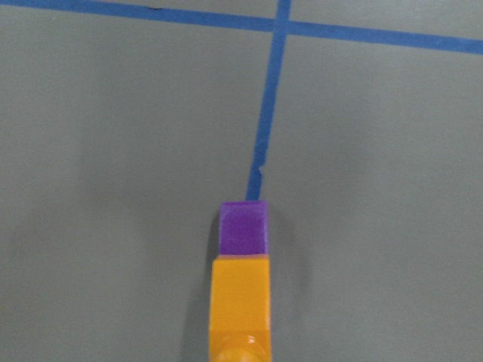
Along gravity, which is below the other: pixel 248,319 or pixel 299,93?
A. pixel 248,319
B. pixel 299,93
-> B.
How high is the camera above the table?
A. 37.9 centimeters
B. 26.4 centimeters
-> B.
